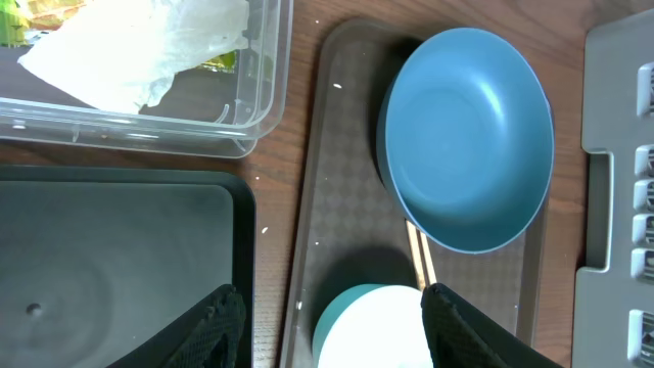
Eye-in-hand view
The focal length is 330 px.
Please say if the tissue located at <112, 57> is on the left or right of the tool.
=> Left
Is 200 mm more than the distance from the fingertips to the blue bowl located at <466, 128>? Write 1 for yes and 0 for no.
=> 0
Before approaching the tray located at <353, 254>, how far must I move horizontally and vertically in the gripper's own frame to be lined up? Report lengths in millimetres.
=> 22 mm to the right; 118 mm down
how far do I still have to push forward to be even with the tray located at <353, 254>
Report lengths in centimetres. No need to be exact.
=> Approx. 17 cm
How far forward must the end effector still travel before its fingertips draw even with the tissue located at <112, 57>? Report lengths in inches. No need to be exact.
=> Approx. 5 in
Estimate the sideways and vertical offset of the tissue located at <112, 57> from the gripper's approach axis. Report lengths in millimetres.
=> 125 mm to the left; 54 mm up
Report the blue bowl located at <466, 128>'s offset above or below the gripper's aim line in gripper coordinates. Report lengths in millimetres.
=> 29 mm down
